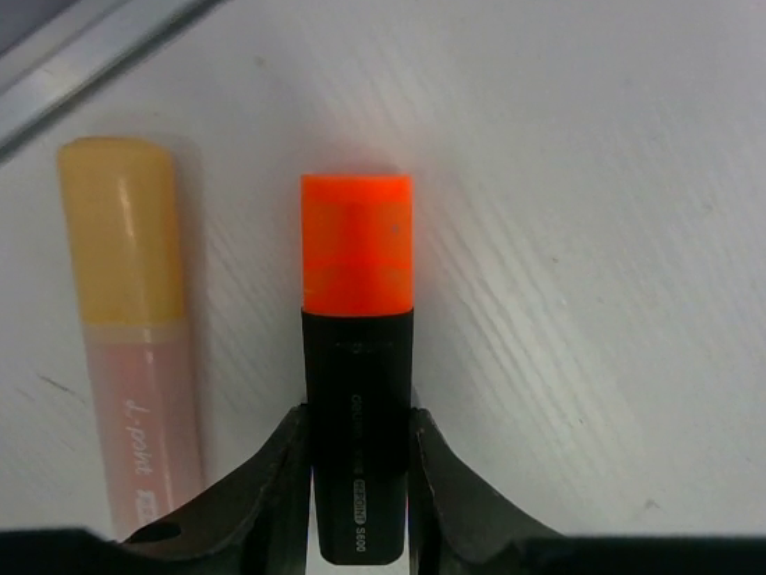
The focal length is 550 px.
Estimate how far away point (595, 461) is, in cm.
15.9
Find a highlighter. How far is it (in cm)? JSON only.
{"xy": [119, 181], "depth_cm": 11.7}
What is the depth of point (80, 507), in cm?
15.5
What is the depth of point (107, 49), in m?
0.129
